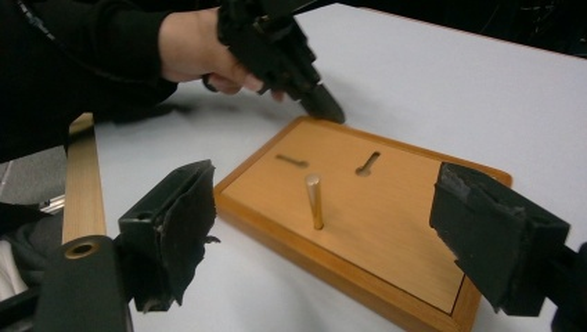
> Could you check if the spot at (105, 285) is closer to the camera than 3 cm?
no
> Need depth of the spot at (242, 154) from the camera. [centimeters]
28.1 cm
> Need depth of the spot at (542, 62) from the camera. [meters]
0.343 m
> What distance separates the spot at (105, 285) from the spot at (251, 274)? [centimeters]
14.3 cm
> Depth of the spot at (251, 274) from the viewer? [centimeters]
18.8 cm
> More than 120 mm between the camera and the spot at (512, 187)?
yes
